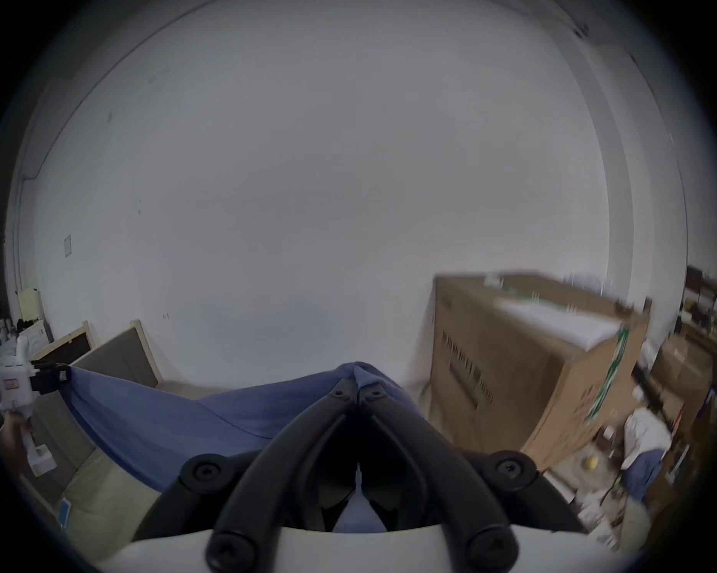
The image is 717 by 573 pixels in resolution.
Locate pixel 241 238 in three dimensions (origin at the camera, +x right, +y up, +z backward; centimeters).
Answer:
(-44.4, 18.5, -74.3)

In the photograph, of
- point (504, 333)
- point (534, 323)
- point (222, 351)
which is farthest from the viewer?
point (222, 351)

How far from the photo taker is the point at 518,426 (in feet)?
0.98

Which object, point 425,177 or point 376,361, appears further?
point 376,361

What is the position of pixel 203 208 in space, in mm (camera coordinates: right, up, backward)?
(-622, 319, -702)

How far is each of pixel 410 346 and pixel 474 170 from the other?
2.538 ft

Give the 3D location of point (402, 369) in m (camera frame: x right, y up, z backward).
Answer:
(0.193, -0.365, -0.906)

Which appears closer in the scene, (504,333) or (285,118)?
(504,333)

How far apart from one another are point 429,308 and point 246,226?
0.78 meters

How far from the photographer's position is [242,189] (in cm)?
70.1

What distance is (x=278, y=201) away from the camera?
72.1 cm

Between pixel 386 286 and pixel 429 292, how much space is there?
0.18m

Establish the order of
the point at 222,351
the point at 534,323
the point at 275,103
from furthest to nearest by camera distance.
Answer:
the point at 222,351 → the point at 275,103 → the point at 534,323

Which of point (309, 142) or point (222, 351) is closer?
point (309, 142)

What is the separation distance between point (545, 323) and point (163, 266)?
1344 millimetres

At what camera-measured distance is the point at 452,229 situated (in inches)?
30.38

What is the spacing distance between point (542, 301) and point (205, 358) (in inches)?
52.29

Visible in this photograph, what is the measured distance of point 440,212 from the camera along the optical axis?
0.76 m

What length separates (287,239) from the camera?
2.481 ft

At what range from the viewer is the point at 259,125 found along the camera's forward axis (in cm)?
64.3

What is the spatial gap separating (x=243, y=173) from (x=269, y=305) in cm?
52.7

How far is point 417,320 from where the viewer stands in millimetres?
854

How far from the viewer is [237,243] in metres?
0.75
